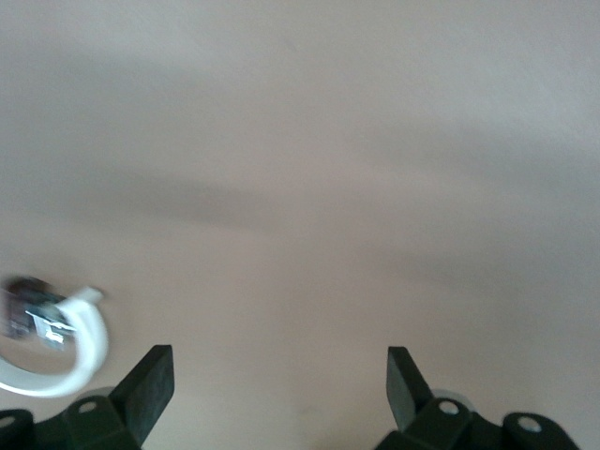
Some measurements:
Q: Estimate the camera's range to the point at (207, 267). Give it in millimetres.
A: 359 millimetres
Q: What's the 3D distance the point at (207, 267) to the point at (278, 321) (millimetres)?
A: 92 millimetres
Q: From the camera, how far is the point at (78, 228) (millimetres)?
A: 352 millimetres
Q: Checking: how far is the point at (154, 181) from my camera right now (millimetres)?
A: 330 millimetres
Q: So is the point at (278, 321) further from the camera than 240 millimetres, would you say?
A: yes
Q: Depth reading at the point at (338, 316) (millimetres)?
A: 372 millimetres
Q: Check whether the distance from the camera to the point at (145, 314) exceeds 170 millimetres.
A: yes
Q: Would you say the point at (446, 262) lies more than 200 millimetres from where the camera is?
A: yes
